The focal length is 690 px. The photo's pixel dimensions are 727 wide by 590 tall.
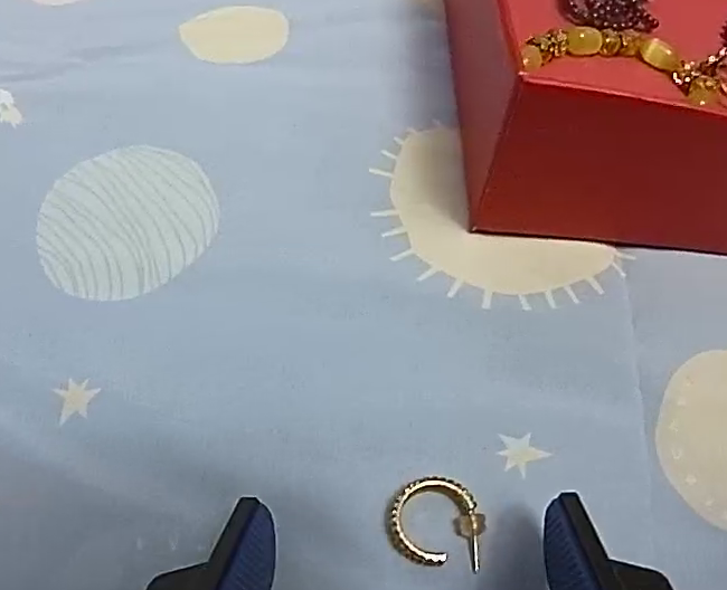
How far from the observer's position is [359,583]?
120 mm

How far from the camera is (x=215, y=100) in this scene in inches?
7.39

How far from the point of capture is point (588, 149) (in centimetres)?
14.1

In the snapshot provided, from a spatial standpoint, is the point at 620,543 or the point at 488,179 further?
the point at 488,179

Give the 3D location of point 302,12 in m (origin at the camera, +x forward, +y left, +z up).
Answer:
(0.215, 0.021, 0.094)

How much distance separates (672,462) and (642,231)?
0.060 m

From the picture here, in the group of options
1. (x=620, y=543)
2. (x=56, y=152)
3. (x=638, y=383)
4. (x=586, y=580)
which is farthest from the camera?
(x=56, y=152)

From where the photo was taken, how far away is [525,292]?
0.523 ft

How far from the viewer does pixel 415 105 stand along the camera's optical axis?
0.193 meters

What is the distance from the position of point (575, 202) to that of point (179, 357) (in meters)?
0.096

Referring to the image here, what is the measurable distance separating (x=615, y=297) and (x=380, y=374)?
63mm

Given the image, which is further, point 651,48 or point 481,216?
point 651,48

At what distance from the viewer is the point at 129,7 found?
8.34 inches

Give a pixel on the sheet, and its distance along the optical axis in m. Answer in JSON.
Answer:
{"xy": [138, 387], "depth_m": 0.138}

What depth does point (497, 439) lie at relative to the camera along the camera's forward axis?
138 millimetres

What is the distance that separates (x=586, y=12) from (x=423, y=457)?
17.9 centimetres

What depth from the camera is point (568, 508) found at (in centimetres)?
10.9

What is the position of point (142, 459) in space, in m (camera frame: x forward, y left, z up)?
(0.129, 0.044, -0.032)
